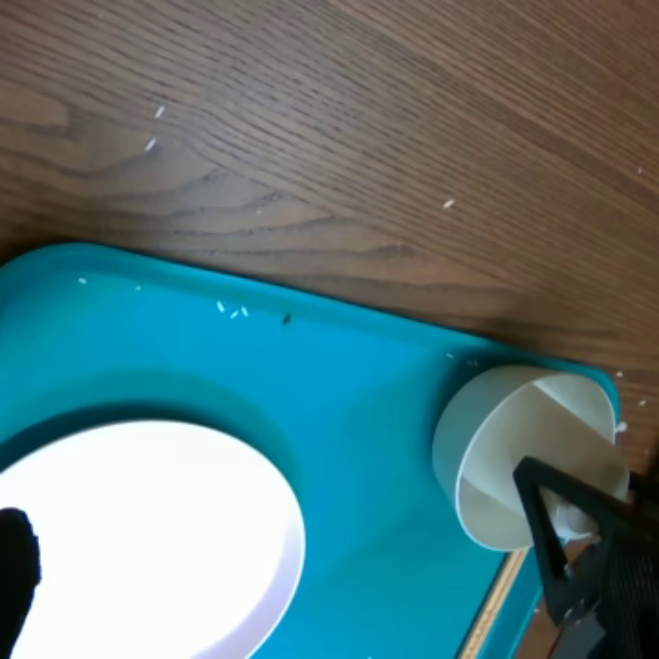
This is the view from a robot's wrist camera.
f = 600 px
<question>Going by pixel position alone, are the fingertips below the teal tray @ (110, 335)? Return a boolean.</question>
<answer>true</answer>
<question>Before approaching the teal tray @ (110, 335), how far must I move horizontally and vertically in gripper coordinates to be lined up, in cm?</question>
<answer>9.9 left and 5.2 down</answer>
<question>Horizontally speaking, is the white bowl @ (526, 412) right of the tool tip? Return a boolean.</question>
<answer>true</answer>
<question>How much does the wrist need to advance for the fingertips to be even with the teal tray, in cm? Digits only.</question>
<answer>17.8</answer>
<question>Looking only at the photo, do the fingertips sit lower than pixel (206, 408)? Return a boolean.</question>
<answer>true</answer>
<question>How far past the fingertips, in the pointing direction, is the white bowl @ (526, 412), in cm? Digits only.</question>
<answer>20.9</answer>
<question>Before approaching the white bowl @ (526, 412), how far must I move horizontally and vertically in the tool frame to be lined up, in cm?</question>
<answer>11.4 right and 11.6 down</answer>
